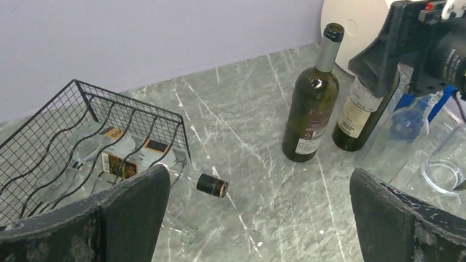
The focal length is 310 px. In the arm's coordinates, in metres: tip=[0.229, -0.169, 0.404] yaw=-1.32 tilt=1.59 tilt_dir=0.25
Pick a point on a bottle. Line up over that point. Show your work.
Bottle: pixel (316, 88)
Where the gripper would land: below the image
Offset right in the image ~ 0.099 m
Offset up in the image ~ 0.291 m
Image right, in the arm's axes = (cos(yaw), sin(yaw)) = (cos(-1.32), sin(-1.32)) = (0.248, -0.969)
Image up, in the arm's axes = (-sin(yaw), cos(yaw)) = (0.969, 0.248)
Move = offset right * image right + offset up * image up = 0.099 * (0.248, -0.969) + 0.291 * (0.969, 0.248) = (0.307, -0.024) m
Goal = tip + move = (0.229, -0.169) + (0.307, -0.024) = (0.536, -0.193) m
Distance to move = sqrt(0.307**2 + (-0.024)**2) = 0.308 m
Lined up already (within 0.02 m)? 0.308 >= 0.02, so no
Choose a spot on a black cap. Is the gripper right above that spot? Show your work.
Black cap: pixel (212, 186)
Where the gripper would land: below the image
Offset right in the image ~ -0.051 m
Offset up in the image ~ 0.182 m
Image right, in the arm's axes = (cos(yaw), sin(yaw)) = (cos(-1.32), sin(-1.32)) = (0.248, -0.969)
Image up, in the arm's axes = (-sin(yaw), cos(yaw)) = (0.969, 0.248)
Move = offset right * image right + offset up * image up = -0.051 * (0.248, -0.969) + 0.182 * (0.969, 0.248) = (0.164, 0.095) m
Goal = tip + move = (0.229, -0.169) + (0.164, 0.095) = (0.393, -0.074) m
Distance to move = sqrt(0.164**2 + 0.095**2) = 0.190 m
Lined up (within 0.02 m)? 0.190 >= 0.02, so no
